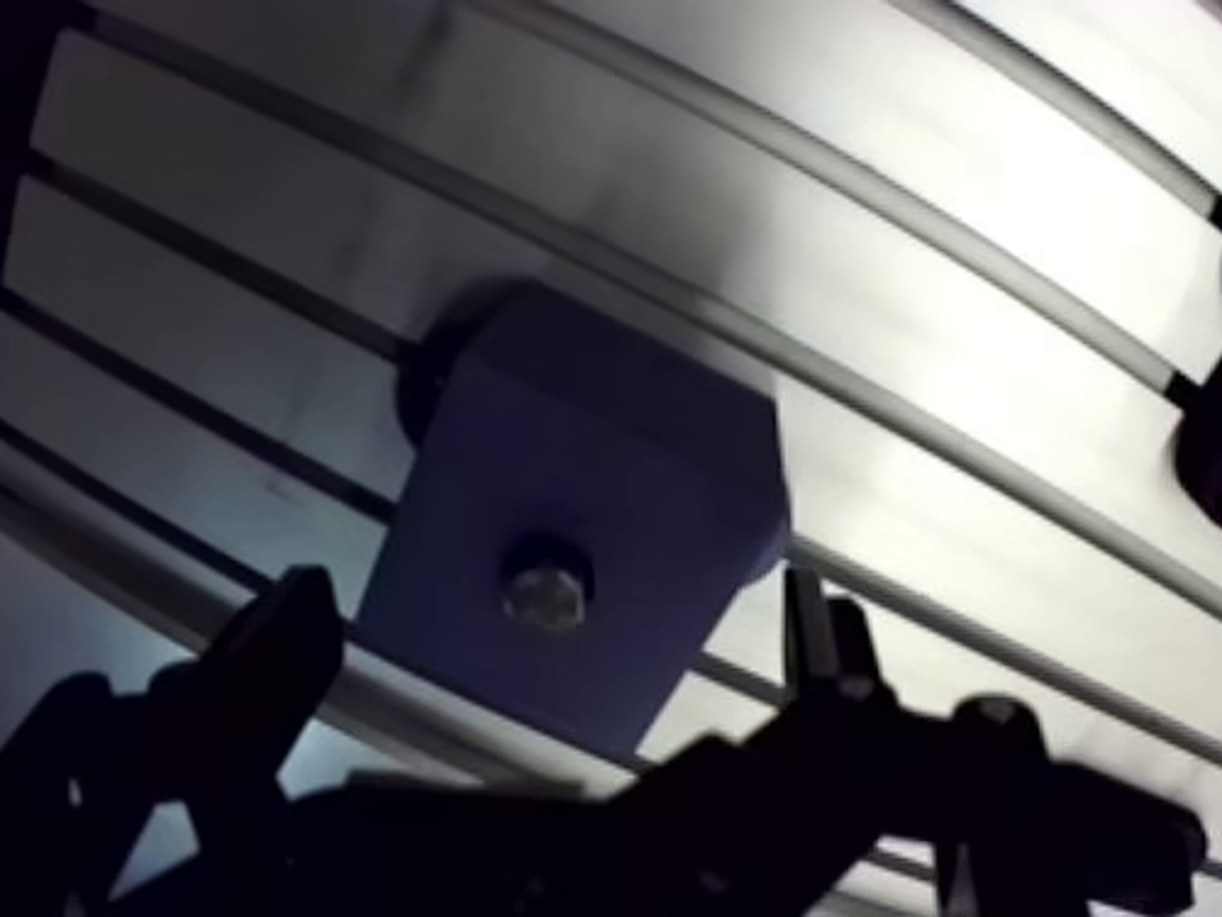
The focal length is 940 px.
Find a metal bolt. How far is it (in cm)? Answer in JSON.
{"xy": [540, 591], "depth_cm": 19.0}
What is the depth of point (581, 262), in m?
0.244
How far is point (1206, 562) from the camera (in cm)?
27.3
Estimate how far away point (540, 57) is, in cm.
21.7
